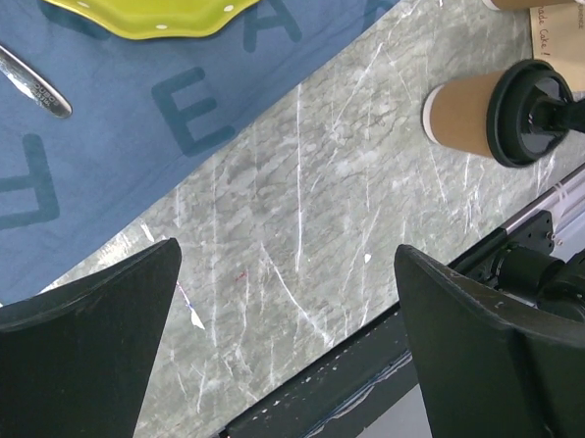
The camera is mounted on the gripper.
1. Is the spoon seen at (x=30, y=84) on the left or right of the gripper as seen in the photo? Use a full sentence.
In the photo, the spoon seen at (x=30, y=84) is found to the left of the gripper.
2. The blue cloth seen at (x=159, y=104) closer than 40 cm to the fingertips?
yes
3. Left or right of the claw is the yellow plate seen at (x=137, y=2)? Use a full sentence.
To bring the tool in line with the yellow plate seen at (x=137, y=2), nudge it left.
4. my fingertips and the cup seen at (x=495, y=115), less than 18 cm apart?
no
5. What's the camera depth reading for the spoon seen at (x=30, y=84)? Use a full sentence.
Along the camera's viewing axis, the spoon seen at (x=30, y=84) is 23.5 cm out.
